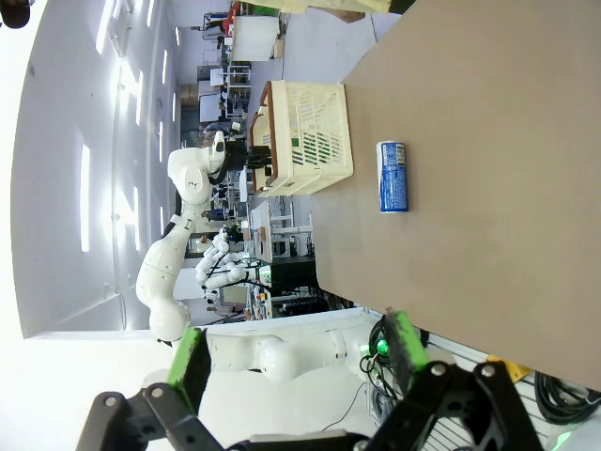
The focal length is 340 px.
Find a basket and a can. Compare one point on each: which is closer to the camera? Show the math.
Basket: pixel (299, 121), depth ~ 79.3 cm
Can: pixel (391, 150), depth ~ 59.0 cm
Depths: 59.0 < 79.3
Answer: can
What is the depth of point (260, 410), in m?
1.188
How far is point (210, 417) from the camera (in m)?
1.131
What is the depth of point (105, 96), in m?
3.258
